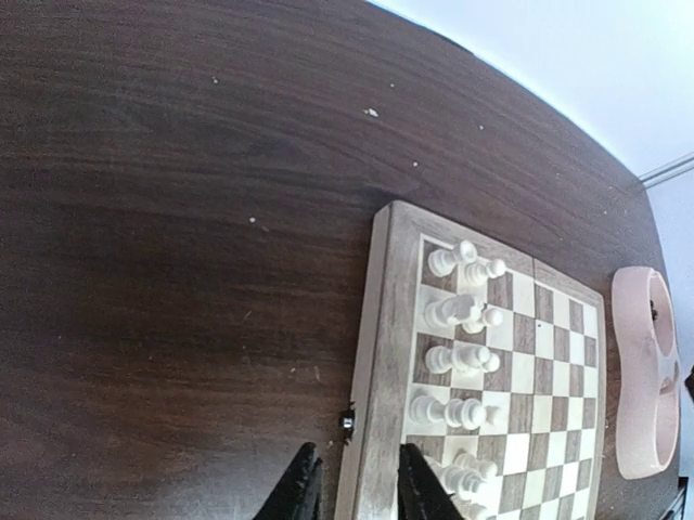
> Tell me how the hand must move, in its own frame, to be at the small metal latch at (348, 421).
left: 0.7 centimetres, down: 7.4 centimetres, forward: 8.2 centimetres
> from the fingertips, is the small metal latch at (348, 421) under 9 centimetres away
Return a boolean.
false
